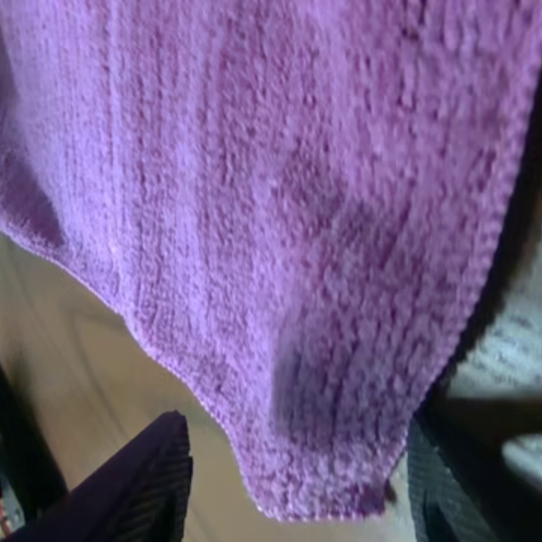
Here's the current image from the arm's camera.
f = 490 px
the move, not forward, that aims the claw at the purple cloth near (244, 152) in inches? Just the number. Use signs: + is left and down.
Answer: 0.5, -1.9
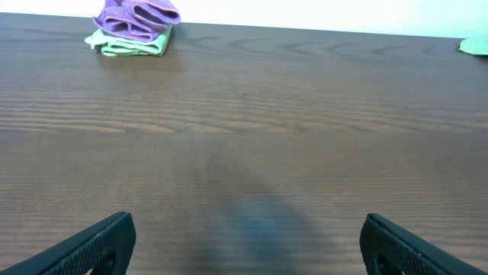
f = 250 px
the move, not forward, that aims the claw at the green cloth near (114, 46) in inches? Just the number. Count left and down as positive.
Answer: 8.7, -1.1
